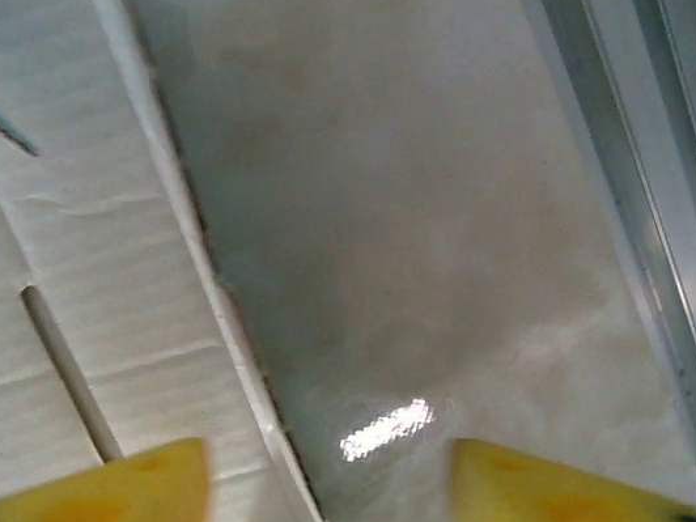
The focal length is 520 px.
how much further back is the point at 602,342 compared to the point at 119,304
Report lengths in meters.
approx. 0.021 meters
Say the depth of the point at 174,348. Report lengths in meters.
approx. 0.095 meters
Range to the point at 607,421 in meters?
approx. 0.119 meters
Compute the depth of the point at 52,126 in camera coordinates. Report lengths in meters.
approx. 0.082 meters
Tell me the distance from the viewpoint to the point at 157,508. Report lengths in meters.
approx. 0.066 meters
depth from camera for the point at 619,449
Report lengths in meters.
approx. 0.121 meters
Straight-line distance, the point at 157,508 to the point at 607,421 in meters?
approx. 0.100 meters
